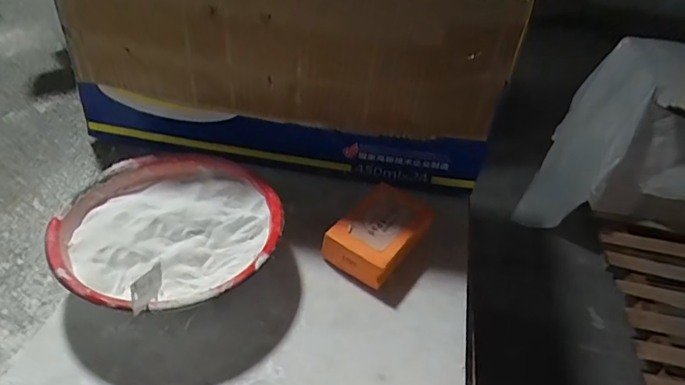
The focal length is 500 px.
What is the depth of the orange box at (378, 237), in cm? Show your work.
Endpoints: (408, 193), (342, 271)
Real size ≈ 9.1 cm
Size in the image = √((408 − 342)² + (271 − 193)²) = 102 px
Distance = focal length × real size / size in the image = 500 × 9.1 / 102 = 44.6 cm
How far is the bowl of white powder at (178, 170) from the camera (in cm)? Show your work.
Endpoints: (45, 233), (282, 233)
Real size ≈ 19.1 cm
Size in the image = 282 − 45 = 237 px
Distance = focal length × real size / size in the image = 500 × 19.1 / 237 = 40.3 cm
